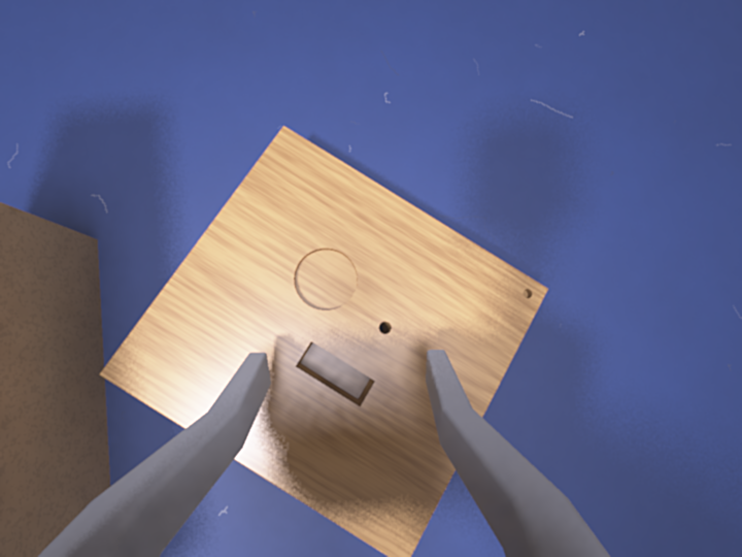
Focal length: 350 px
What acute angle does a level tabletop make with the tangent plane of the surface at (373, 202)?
0°
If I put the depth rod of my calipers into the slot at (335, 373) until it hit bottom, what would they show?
1.8 cm
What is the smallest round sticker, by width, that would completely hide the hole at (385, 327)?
0.5 cm
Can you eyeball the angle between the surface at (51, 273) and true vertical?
0°
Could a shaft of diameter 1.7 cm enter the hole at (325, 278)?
Yes
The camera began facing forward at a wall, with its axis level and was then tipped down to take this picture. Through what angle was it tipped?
80°
